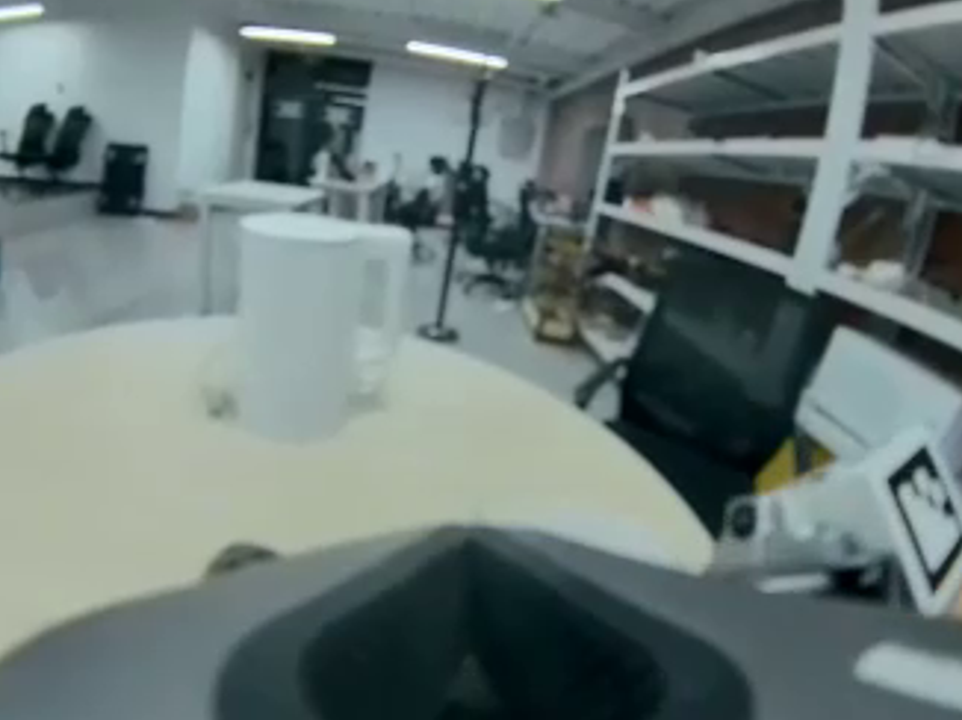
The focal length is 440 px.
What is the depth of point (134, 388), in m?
0.509
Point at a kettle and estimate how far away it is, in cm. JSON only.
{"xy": [302, 323], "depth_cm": 46.2}
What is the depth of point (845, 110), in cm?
113.7
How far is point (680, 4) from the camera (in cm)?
309.2
